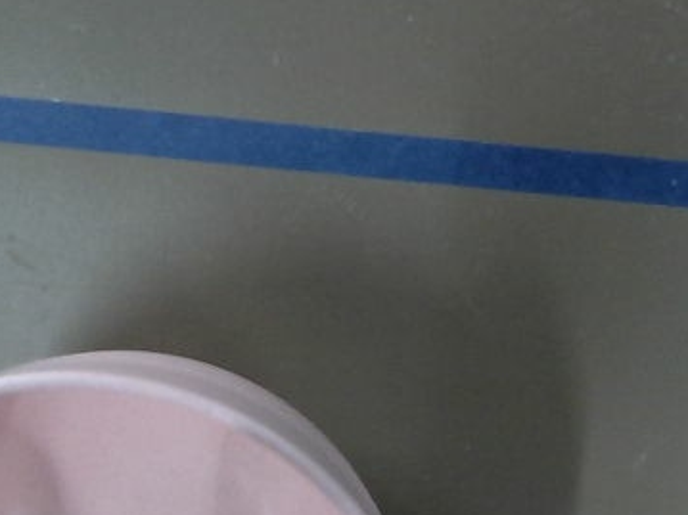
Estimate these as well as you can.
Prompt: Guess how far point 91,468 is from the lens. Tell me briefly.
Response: Somewhere near 20.9 cm.

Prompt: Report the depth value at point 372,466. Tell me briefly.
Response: 20.9 cm or so.

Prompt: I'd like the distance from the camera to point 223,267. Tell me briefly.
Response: Looks like 20.0 cm.

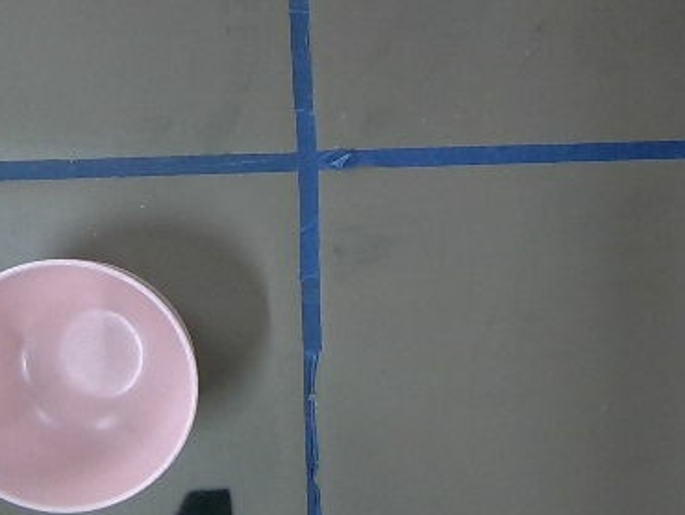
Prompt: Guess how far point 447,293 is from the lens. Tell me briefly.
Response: Somewhere near 46.0 cm.

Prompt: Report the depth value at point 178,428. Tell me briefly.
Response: 42.5 cm or so.

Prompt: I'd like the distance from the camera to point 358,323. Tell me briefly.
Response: Looks like 46.4 cm.

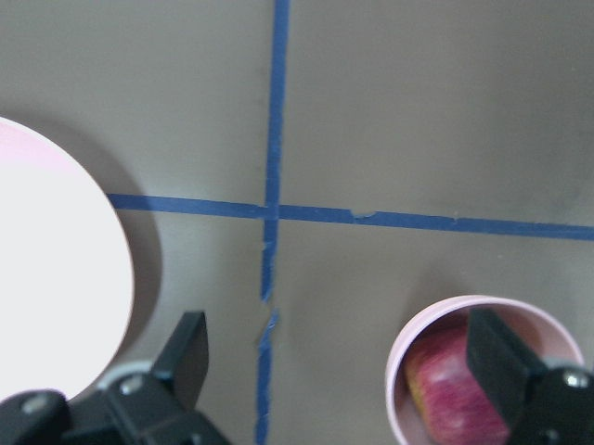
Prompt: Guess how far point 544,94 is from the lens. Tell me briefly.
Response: Somewhere near 29.1 cm.

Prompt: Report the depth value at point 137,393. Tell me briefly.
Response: 9.9 cm or so.

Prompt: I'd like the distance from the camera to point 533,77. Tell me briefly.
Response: Looks like 28.9 cm.

